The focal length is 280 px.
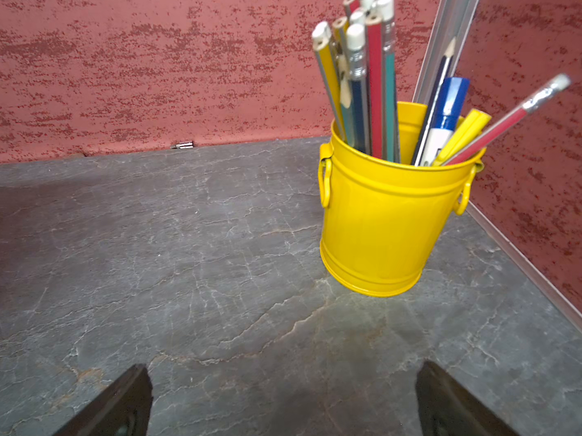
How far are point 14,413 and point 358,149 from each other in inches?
10.29

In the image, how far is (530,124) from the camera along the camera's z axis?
1.023ft

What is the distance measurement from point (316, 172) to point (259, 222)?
0.113m

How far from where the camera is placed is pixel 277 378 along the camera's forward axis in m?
0.180

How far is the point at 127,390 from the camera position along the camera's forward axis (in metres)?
0.080

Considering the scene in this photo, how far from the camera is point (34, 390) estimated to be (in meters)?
0.171

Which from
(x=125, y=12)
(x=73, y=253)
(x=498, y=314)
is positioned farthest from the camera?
(x=125, y=12)

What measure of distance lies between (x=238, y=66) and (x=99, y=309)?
1.074 ft

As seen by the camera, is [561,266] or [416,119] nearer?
[416,119]

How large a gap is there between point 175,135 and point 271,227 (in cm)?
25.3

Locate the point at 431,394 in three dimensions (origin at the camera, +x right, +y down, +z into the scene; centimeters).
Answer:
(4.4, 5.2, 8.8)

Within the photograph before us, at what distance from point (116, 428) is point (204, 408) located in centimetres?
10.7

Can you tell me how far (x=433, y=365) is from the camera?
0.088 m

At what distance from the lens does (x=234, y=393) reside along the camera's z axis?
17.3cm

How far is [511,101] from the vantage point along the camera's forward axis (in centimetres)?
33.0

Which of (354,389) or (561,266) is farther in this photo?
(561,266)

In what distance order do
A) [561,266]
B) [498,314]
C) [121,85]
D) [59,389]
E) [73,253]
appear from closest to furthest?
[59,389] < [498,314] < [73,253] < [561,266] < [121,85]

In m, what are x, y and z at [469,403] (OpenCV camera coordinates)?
(0.046, 0.045, 0.073)

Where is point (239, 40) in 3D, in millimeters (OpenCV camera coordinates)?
(-69, -220, 367)

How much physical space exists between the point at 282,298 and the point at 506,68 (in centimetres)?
35.8

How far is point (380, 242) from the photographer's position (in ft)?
0.634

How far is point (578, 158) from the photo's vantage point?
271mm

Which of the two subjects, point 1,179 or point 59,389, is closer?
point 59,389
